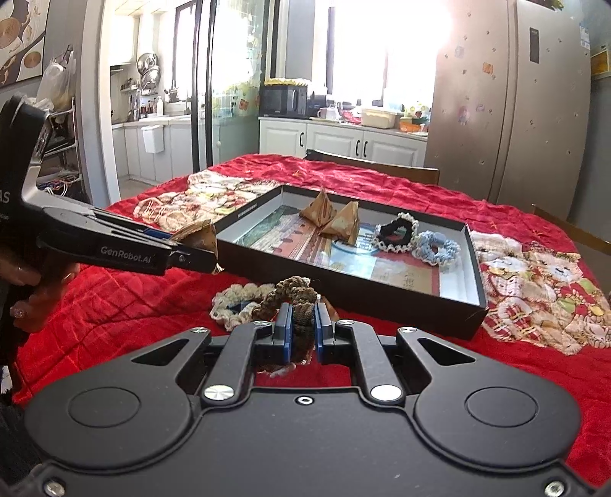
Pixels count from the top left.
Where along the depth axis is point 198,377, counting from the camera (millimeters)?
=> about 71 millimeters
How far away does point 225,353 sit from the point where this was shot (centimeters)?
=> about 7.3 centimeters
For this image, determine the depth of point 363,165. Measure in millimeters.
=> about 941 millimeters
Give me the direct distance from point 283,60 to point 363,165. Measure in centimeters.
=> about 194.0 centimeters
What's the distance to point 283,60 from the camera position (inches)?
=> about 88.1 inches
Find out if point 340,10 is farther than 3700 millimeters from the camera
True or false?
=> false
